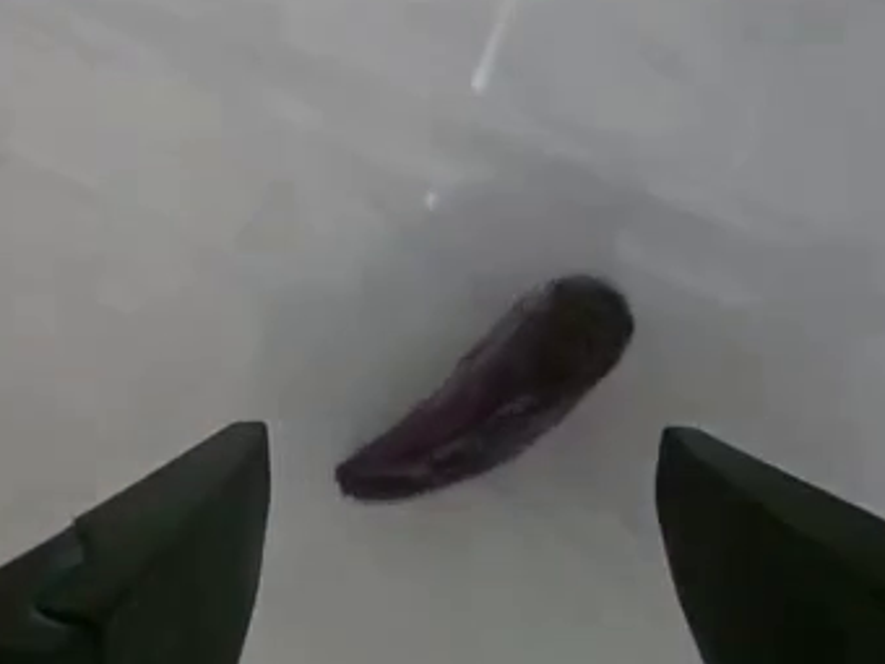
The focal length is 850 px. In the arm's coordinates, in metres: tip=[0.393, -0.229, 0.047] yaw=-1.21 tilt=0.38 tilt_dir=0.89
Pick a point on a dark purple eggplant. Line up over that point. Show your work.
Dark purple eggplant: pixel (547, 352)
Spot straight below the gripper: (493, 414)
Offset right in the picture ≈ 0.009 m
Offset up in the picture ≈ 0.012 m
Picture right, in the arm's axes = (cos(yaw), sin(yaw)) = (cos(-1.21), sin(-1.21)) = (0.353, -0.936)
Picture up, in the arm's axes = (-sin(yaw), cos(yaw)) = (0.936, 0.353)
Move = offset right · picture right + offset up · picture up = 0.009 · (0.353, -0.936) + 0.012 · (0.936, 0.353) = (0.014, -0.004) m
Goal = tip + move = (0.393, -0.229) + (0.014, -0.004) = (0.407, -0.233) m
Distance to move = √(0.014² + (-0.004)²) = 0.015 m
Lined up before the move (within 0.02 m)? 0.015 < 0.02, so yes
